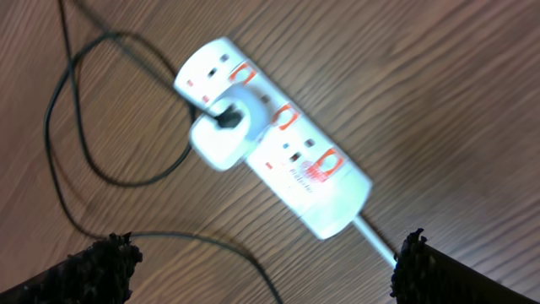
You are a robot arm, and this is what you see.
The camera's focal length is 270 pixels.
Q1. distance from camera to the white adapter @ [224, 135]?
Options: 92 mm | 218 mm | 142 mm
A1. 218 mm

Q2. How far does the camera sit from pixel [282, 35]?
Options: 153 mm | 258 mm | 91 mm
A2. 258 mm

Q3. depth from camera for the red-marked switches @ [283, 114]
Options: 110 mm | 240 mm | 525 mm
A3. 240 mm

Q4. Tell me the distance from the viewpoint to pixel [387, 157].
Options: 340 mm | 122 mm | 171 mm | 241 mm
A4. 241 mm

